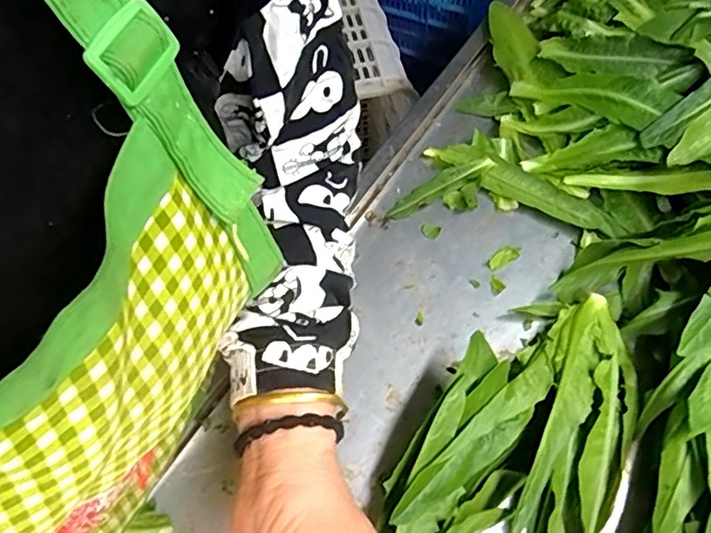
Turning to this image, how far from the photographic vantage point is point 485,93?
58.4 cm

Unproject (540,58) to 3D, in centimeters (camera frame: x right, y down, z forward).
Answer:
(18.5, -20.8, 55.6)

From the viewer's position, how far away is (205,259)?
217 mm

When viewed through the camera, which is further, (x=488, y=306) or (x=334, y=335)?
(x=488, y=306)

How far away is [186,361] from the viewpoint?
224 millimetres

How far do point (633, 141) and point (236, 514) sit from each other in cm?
42.4

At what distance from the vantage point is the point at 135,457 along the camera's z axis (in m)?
0.24

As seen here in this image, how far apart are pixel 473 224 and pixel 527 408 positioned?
0.19 meters

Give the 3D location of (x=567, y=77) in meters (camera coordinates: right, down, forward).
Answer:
(0.204, -0.181, 0.532)

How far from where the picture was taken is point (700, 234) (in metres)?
0.39

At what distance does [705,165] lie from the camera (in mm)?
457

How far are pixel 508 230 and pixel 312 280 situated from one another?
0.25 m

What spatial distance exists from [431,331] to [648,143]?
0.25 meters

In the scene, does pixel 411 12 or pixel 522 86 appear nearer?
pixel 522 86

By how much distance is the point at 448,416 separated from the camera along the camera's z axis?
1.233 feet

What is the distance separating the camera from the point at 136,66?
176 mm

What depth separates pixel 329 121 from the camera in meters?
0.35

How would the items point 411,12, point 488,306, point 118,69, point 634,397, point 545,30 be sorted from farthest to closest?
point 411,12, point 545,30, point 488,306, point 634,397, point 118,69

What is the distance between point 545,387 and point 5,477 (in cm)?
32.7

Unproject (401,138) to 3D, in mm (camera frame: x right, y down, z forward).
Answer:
(45, -124, 544)

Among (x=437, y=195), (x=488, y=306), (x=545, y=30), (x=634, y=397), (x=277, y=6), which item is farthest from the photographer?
(x=545, y=30)

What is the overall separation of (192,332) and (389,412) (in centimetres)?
25.3

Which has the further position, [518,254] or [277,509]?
[518,254]
